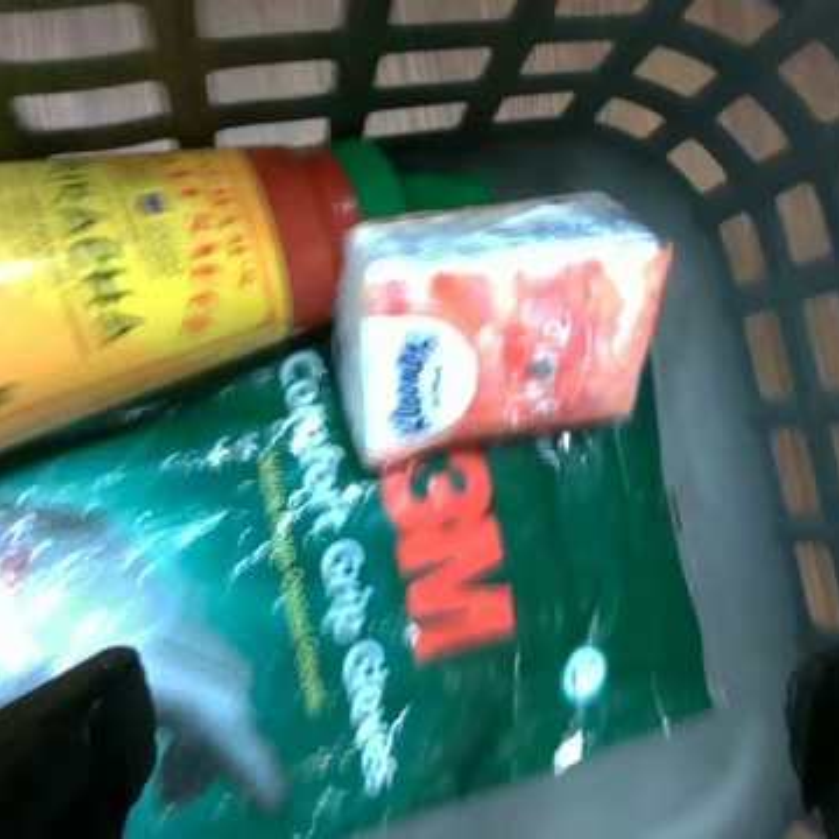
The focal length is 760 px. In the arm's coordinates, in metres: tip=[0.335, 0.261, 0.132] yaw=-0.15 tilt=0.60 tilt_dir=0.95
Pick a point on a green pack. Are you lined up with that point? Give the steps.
Green pack: at (446, 602)
Spot straight below the gripper: (359, 578)
Error right in the picture ≈ 0.023 m
Error up in the picture ≈ -0.007 m
Picture right, in the arm's axes = (cos(yaw), sin(yaw)) = (cos(-0.15), sin(-0.15)) = (0.989, -0.149)
Picture up, in the arm's axes = (-sin(yaw), cos(yaw)) = (0.149, 0.989)
Move = error right · picture right + error up · picture up = 0.023 · (0.989, -0.149) + (-0.007) · (0.149, 0.989) = (0.022, -0.010) m
Target = tip + move = (0.335, 0.261) + (0.022, -0.010) = (0.357, 0.251) m
Distance to move = √(0.022² + (-0.010)²) = 0.024 m
Lined up (within 0.02 m)? 0.024 ≥ 0.02, so no
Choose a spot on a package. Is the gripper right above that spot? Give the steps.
Package: at (497, 301)
Spot straight below the gripper: (359, 578)
Error right in the picture ≈ 0.022 m
Error up in the picture ≈ 0.064 m
Picture right, in the arm's axes = (cos(yaw), sin(yaw)) = (cos(-0.15), sin(-0.15)) = (0.989, -0.149)
Picture up, in the arm's axes = (-sin(yaw), cos(yaw)) = (0.149, 0.989)
Move = error right · picture right + error up · picture up = 0.022 · (0.989, -0.149) + 0.064 · (0.149, 0.989) = (0.031, 0.060) m
Target = tip + move = (0.335, 0.261) + (0.031, 0.060) = (0.366, 0.321) m
Distance to move = √(0.031² + 0.060²) = 0.068 m
Lined up (within 0.02 m)? 0.068 ≥ 0.02, so no
